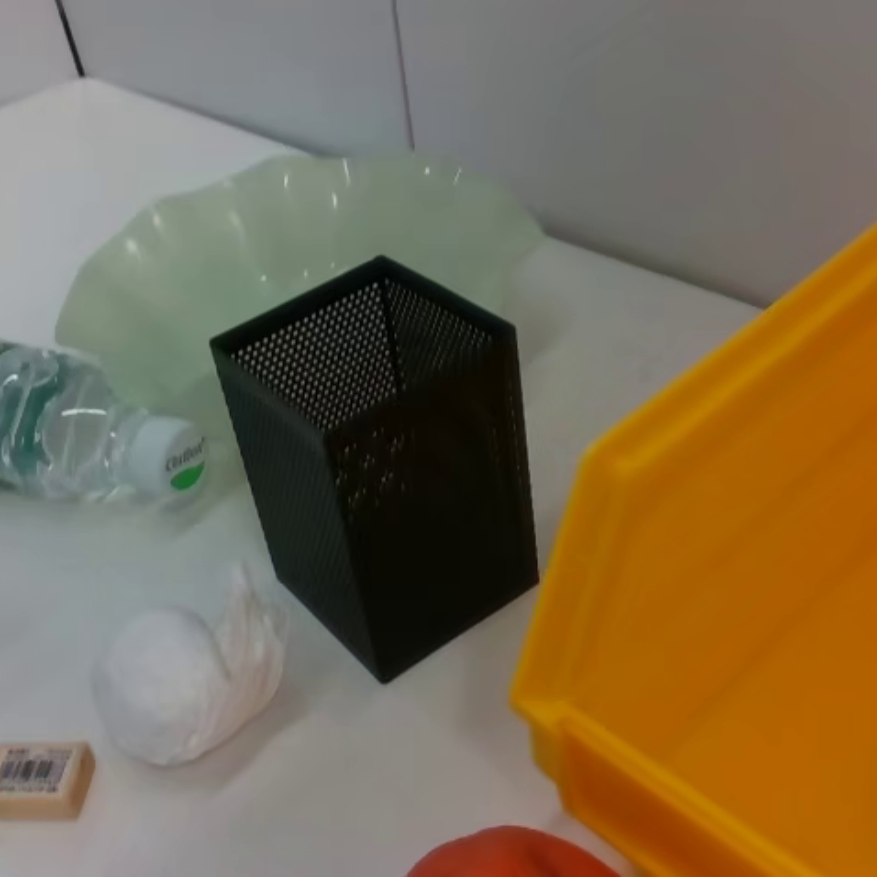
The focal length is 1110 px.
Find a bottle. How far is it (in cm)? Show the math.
Location: (28, 417)
Opposite edges: (9, 485), (54, 351)
Size in pixels = sqrt((54 - 9)**2 + (485 - 351)**2) = 141 px
Physical size ~ 6.0 cm
Distance = focal length * physical size / size in pixels = 1110 * 6.0 / 141 = 47.2 cm
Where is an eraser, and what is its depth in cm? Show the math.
Location: (32, 780)
Opposite edges: (35, 743), (35, 819)
Size in pixels = 819 - 743 = 76 px
Physical size ~ 2.3 cm
Distance = focal length * physical size / size in pixels = 1110 * 2.3 / 76 = 33.6 cm
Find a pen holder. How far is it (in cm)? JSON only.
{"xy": [358, 432], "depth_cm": 31.5}
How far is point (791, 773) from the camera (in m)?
0.325
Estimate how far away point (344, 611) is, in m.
0.371
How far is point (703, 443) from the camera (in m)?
0.285
